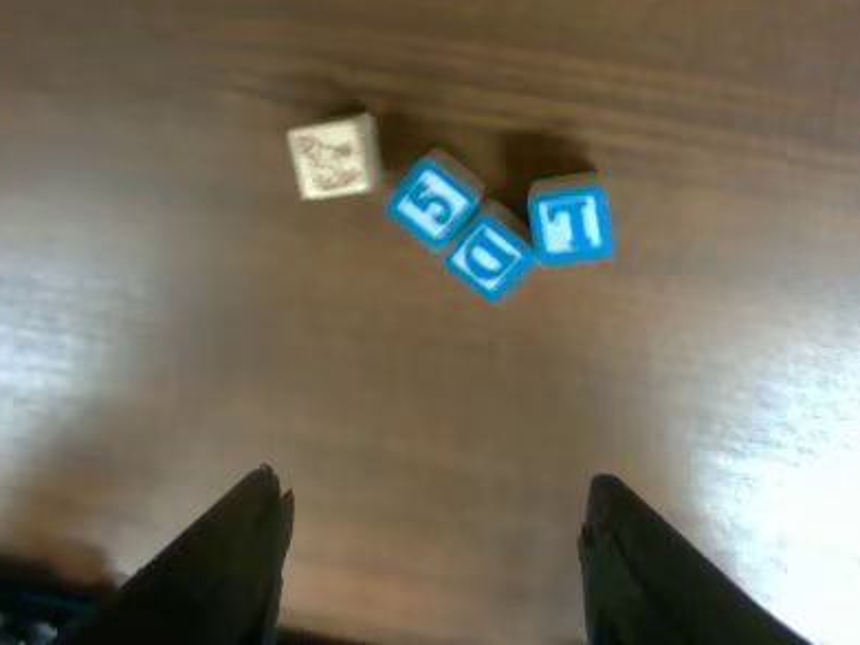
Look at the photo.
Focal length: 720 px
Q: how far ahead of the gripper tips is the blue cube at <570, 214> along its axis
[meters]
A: 0.183 meters
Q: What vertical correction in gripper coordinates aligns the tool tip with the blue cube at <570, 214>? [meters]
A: Down 0.032 meters
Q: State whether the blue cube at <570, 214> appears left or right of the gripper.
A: Right
